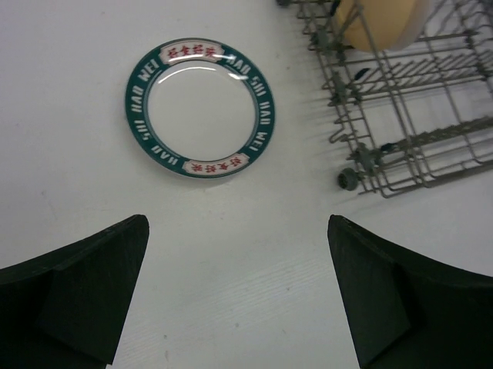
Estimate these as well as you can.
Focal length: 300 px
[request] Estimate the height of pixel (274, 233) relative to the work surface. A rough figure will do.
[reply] Approximately 0 mm
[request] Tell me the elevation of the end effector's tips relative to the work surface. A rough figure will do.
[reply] Approximately 266 mm
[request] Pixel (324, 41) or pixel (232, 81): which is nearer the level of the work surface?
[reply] Pixel (232, 81)
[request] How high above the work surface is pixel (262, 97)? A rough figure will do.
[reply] Approximately 31 mm
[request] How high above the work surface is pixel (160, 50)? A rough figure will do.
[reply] Approximately 35 mm
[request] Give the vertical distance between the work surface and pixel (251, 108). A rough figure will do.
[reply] Approximately 16 mm
